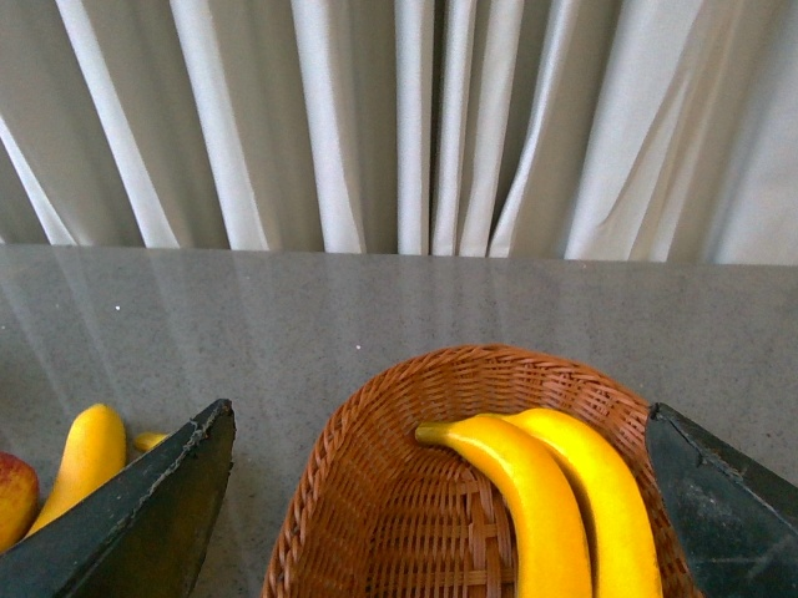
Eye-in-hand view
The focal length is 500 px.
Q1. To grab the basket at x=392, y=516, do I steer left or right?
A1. Left.

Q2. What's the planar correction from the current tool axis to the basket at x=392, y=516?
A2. It's 1 cm left and 22 cm down.

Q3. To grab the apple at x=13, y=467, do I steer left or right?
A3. Left.

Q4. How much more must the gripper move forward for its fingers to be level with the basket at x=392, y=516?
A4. Around 14 cm to go.

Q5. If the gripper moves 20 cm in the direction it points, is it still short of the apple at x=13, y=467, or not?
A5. Nope.

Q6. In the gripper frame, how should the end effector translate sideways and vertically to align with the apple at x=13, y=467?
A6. You'd move 26 cm left and 18 cm down.

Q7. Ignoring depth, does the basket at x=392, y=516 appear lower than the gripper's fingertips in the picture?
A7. Yep.

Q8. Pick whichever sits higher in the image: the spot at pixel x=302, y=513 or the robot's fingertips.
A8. The robot's fingertips are higher in the image.

